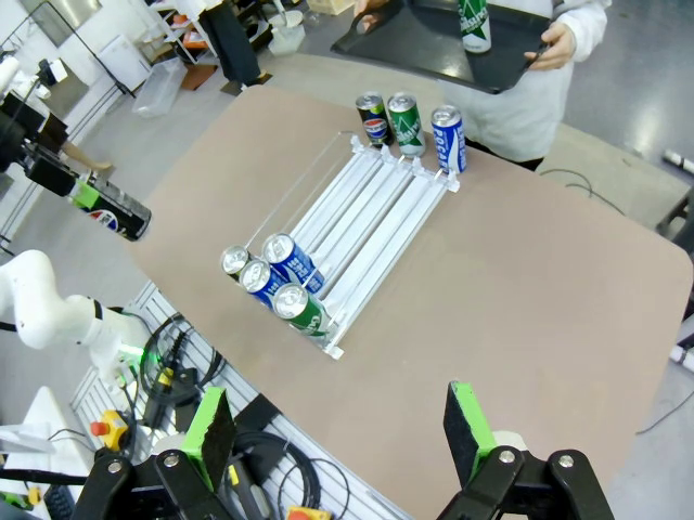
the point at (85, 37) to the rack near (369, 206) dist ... 411.5 cm.
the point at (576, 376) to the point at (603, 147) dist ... 162.9 cm.
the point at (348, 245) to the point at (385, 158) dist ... 19.7 cm.
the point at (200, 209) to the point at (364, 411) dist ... 60.1 cm.
